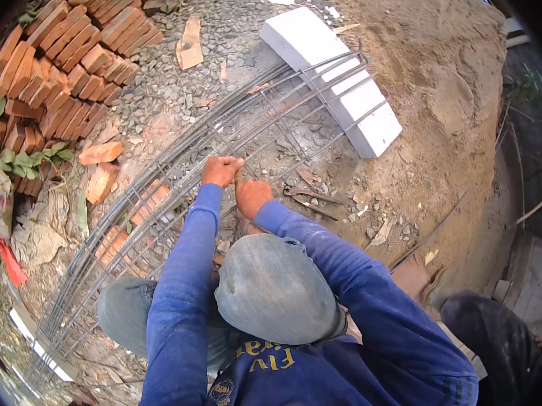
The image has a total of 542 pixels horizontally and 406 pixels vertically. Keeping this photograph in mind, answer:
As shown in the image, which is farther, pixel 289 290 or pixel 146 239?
pixel 146 239

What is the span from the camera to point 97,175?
51.4 cm

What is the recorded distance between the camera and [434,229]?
2.449 feet

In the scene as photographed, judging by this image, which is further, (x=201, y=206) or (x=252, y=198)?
(x=252, y=198)

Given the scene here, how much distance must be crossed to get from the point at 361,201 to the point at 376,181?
0.107m

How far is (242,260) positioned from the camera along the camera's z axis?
0.218 meters

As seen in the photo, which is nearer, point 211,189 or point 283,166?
point 211,189

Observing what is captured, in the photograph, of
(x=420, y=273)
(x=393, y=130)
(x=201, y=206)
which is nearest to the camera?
(x=201, y=206)

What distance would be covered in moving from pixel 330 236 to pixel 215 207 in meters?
0.229

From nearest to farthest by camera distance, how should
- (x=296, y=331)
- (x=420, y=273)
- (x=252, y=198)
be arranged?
1. (x=296, y=331)
2. (x=252, y=198)
3. (x=420, y=273)

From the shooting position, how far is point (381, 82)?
2.138ft

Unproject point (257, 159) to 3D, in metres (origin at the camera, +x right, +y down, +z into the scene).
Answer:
(-0.042, -0.138, 0.647)

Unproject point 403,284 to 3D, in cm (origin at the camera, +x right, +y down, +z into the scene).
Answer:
(58.7, 34.5, 72.7)

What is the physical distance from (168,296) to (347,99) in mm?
687

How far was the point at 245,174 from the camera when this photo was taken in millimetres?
640

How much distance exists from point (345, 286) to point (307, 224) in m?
0.139

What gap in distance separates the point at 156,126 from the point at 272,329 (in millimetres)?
677

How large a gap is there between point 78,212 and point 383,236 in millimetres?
1197

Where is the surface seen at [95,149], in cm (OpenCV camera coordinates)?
(-56.7, -18.6, 48.1)

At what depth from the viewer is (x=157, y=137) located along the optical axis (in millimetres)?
594

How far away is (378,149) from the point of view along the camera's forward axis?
2.043ft

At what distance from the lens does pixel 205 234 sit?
36.6 cm

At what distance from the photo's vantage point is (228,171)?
45.9 centimetres
